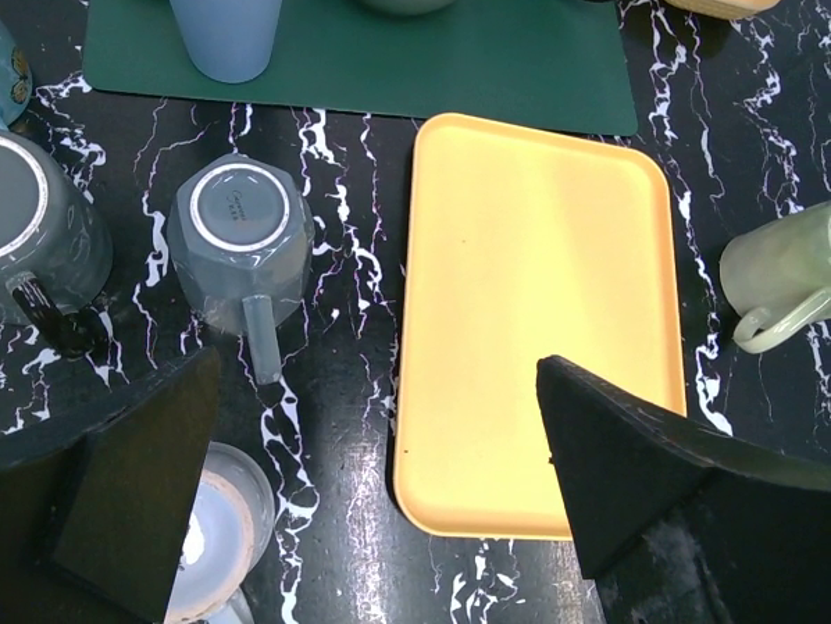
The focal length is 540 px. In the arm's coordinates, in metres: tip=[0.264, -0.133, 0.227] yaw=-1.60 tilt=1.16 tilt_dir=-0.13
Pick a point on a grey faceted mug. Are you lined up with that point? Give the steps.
Grey faceted mug: at (238, 228)
Spot straight below the gripper: (308, 416)
Error right in the picture ~ -0.048 m
Error up in the picture ~ 0.080 m
Picture right, in the arm's axes = (cos(yaw), sin(yaw)) = (cos(-1.60), sin(-1.60)) = (-0.029, -1.000)
Picture up, in the arm's axes = (-sin(yaw), cos(yaw)) = (1.000, -0.029)
Move = error right * picture right + error up * picture up = -0.048 * (-0.029, -1.000) + 0.080 * (1.000, -0.029) = (0.081, 0.046) m
Goal = tip + move = (0.264, -0.133) + (0.081, 0.046) = (0.345, -0.087) m
Length of the move = sqrt(0.081**2 + 0.046**2) = 0.093 m
Lined up (within 0.02 m)? 0.093 >= 0.02, so no
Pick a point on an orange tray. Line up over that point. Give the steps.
Orange tray: at (539, 305)
Spot straight below the gripper: (308, 416)
Error right in the picture ~ 0.169 m
Error up in the picture ~ 0.086 m
Picture right, in the arm's axes = (cos(yaw), sin(yaw)) = (cos(-1.60), sin(-1.60)) = (-0.029, -1.000)
Picture up, in the arm's axes = (-sin(yaw), cos(yaw)) = (1.000, -0.029)
Move = error right * picture right + error up * picture up = 0.169 * (-0.029, -1.000) + 0.086 * (1.000, -0.029) = (0.081, -0.171) m
Goal = tip + move = (0.264, -0.133) + (0.081, -0.171) = (0.345, -0.304) m
Length of the move = sqrt(0.081**2 + (-0.171)**2) = 0.189 m
Lined up already (within 0.02 m)? 0.189 >= 0.02, so no
